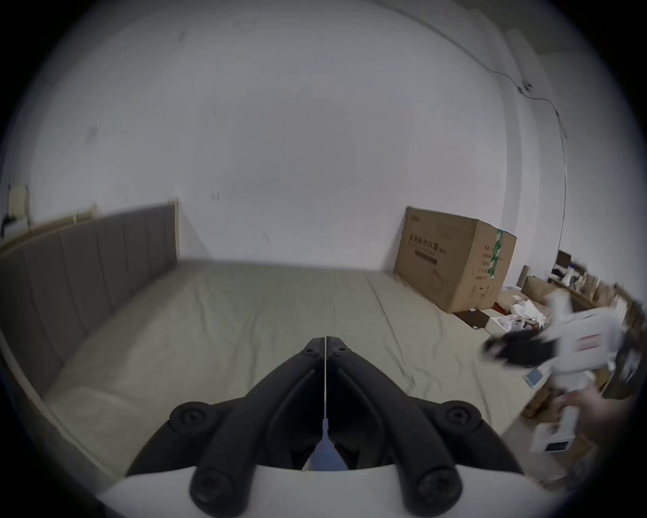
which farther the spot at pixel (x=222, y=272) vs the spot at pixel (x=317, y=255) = the spot at pixel (x=317, y=255)
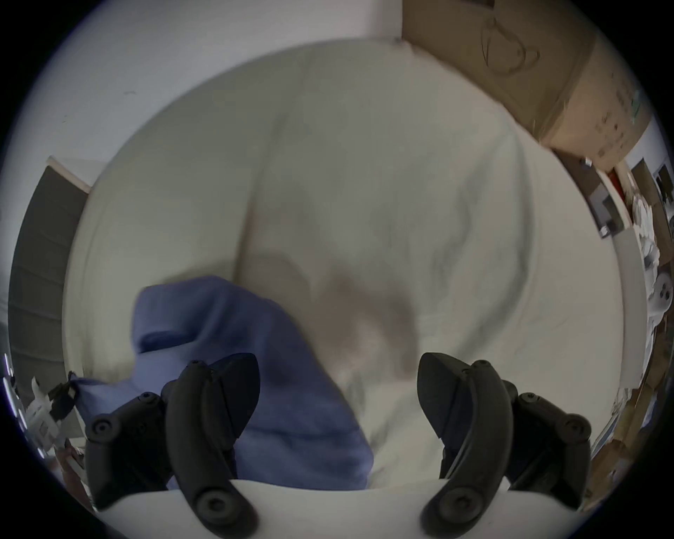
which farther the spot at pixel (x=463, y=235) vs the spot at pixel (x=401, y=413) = the spot at pixel (x=463, y=235)
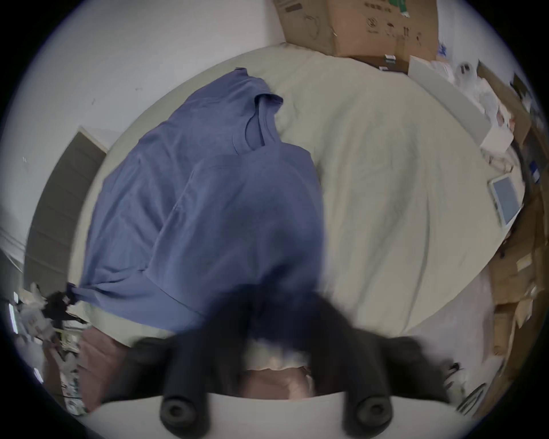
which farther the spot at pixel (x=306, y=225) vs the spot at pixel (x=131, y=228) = the spot at pixel (x=131, y=228)
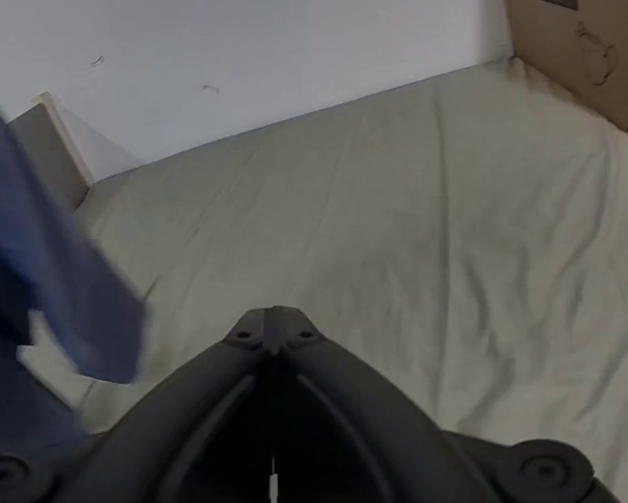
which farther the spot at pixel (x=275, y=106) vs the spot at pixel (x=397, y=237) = the spot at pixel (x=275, y=106)
